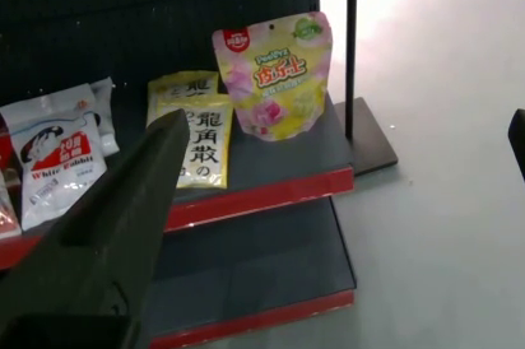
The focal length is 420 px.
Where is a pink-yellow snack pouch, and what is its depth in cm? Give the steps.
Pixel: (272, 54)
Edge pixels: (226, 90), (327, 69)
Size in pixels = √((327 - 226)² + (90 - 69)²) = 103 px
Physical size ≈ 16.0 cm
Distance = focal length × physical size / size in pixels = 420 × 16.0 / 103 = 65.2 cm
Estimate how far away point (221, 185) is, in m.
0.65
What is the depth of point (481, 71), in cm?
153.9
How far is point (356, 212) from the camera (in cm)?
117.3
